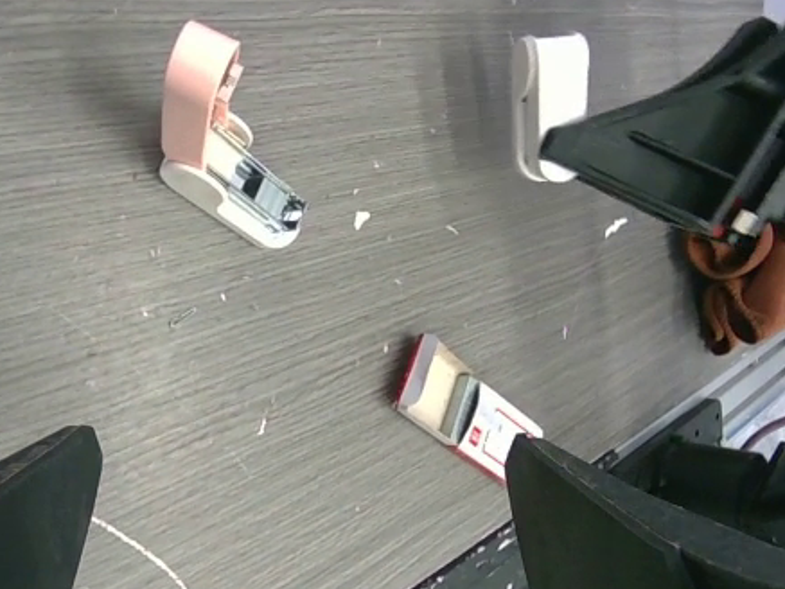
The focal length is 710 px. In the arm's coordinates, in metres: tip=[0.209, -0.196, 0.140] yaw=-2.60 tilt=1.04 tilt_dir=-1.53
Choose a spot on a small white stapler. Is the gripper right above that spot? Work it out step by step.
Small white stapler: at (552, 65)
Spot straight below the gripper: (74, 403)
Gap right in the image ≈ 0.198 m
Gap up in the image ≈ 0.151 m
Image right, in the arm's axes = (cos(yaw), sin(yaw)) = (cos(-2.60), sin(-2.60)) = (-0.857, -0.516)
Image up, in the arm's axes = (-sin(yaw), cos(yaw)) = (0.516, -0.857)
Move = gap right * image right + gap up * image up = 0.198 * (-0.857, -0.516) + 0.151 * (0.516, -0.857) = (-0.092, -0.232) m
New position = tip + move = (0.209, -0.196) + (-0.092, -0.232) = (0.117, -0.428) m
Length of the move = sqrt((-0.092)^2 + (-0.232)^2) = 0.250 m
Lined up (within 0.02 m)? 0.250 >= 0.02, so no
